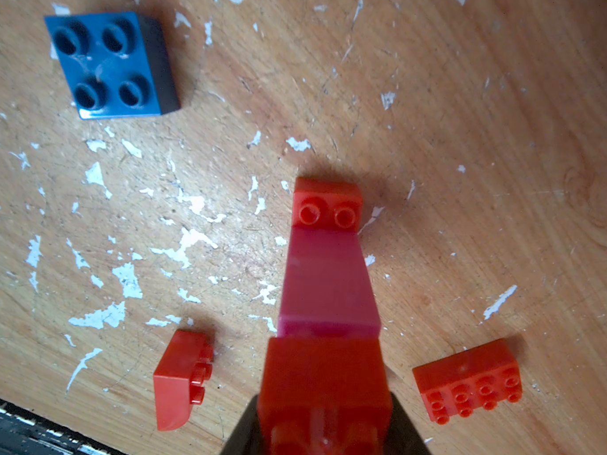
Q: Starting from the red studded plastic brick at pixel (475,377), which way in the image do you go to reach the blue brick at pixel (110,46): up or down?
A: Up.
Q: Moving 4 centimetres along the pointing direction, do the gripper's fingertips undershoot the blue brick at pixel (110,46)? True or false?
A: True.
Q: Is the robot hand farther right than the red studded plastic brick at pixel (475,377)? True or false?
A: False.
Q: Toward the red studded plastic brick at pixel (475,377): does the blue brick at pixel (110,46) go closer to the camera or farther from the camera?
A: Farther.
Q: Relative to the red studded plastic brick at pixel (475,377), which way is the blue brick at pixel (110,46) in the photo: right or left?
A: Left.
